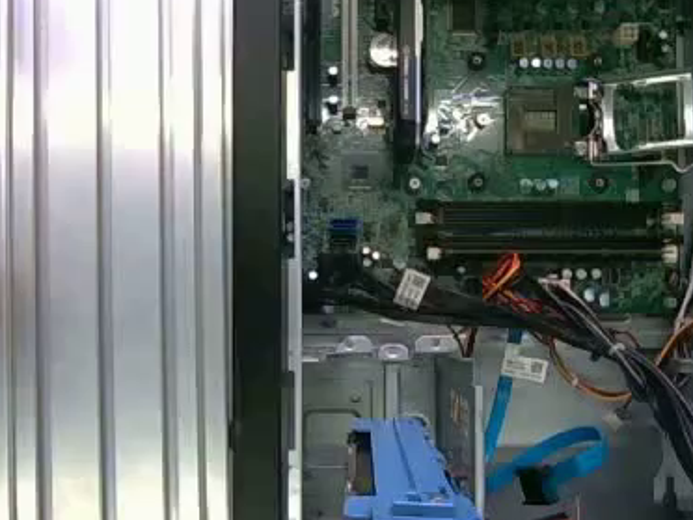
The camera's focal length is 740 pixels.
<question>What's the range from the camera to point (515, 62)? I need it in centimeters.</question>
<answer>roughly 46.2 cm</answer>
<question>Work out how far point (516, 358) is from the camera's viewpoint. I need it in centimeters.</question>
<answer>roughly 40.5 cm</answer>
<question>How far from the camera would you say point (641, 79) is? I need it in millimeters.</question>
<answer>roughly 445 mm</answer>
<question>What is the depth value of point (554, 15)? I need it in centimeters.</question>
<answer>roughly 46.3 cm</answer>
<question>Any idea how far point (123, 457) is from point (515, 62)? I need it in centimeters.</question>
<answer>roughly 34.6 cm</answer>
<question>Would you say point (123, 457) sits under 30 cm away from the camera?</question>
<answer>no</answer>
